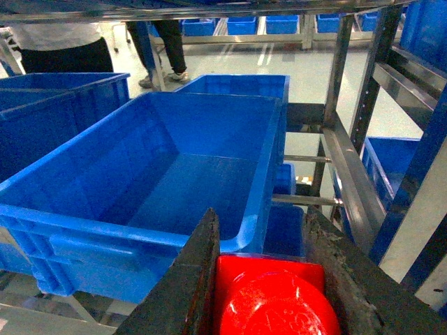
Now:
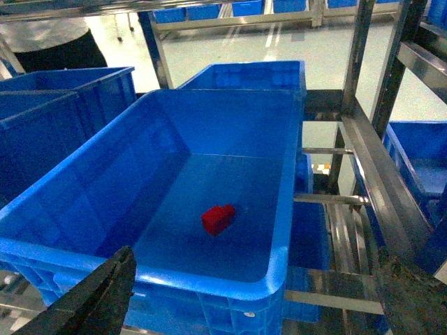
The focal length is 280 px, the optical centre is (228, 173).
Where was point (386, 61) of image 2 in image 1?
[363, 79]
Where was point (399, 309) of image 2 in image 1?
on the gripper
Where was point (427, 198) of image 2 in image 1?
[397, 204]
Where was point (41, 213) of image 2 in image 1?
[38, 190]
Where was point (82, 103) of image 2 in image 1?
[77, 103]
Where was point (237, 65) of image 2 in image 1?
[228, 76]
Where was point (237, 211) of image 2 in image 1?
[220, 205]
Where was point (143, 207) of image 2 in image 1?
[131, 198]
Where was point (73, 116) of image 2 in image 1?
[68, 114]
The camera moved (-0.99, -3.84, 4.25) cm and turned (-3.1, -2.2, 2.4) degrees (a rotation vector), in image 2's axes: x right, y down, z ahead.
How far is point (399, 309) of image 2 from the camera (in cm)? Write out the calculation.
Same point in image 1: it moves with the camera, so can't triangulate
Depth ≈ 8.6 cm
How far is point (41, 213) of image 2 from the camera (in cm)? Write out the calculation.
Same point in image 1: (38, 190)
Lens distortion: small
With the camera's turn undone = (38, 190) rotated by (3.1, 2.2, -2.4) degrees = (54, 182)
Shift in y = 182 - 213 = -31 px
Pixels from centre = 182 - 173 = 9 px
Depth = (focal length · move down - pixels from centre · move ahead) / shift = (280 · (-3.84) - 9 · 4.25) / (-31) = (-1075.2 - 38.25) / (-31) = -1113.45 / (-31) = 35.9 cm
